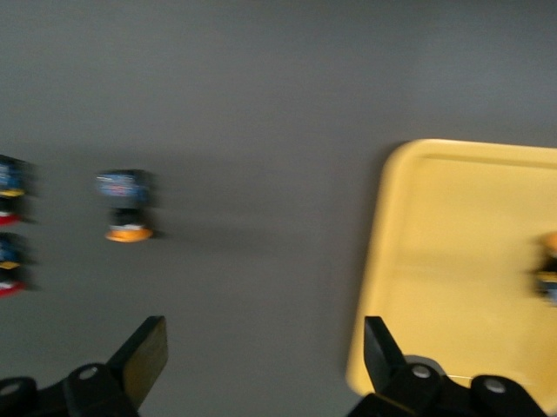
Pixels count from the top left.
Query: Tell me if pixel [28, 99] is beyond 20 cm from the camera. Reply YES or NO.
Result: YES
Query: Camera-to-pixel [300, 46] range? Give it in cm.
Result: 32.8 cm
Query: Tell me the distance from the camera to pixel [41, 140]. Give it in cm.
Result: 38.1 cm
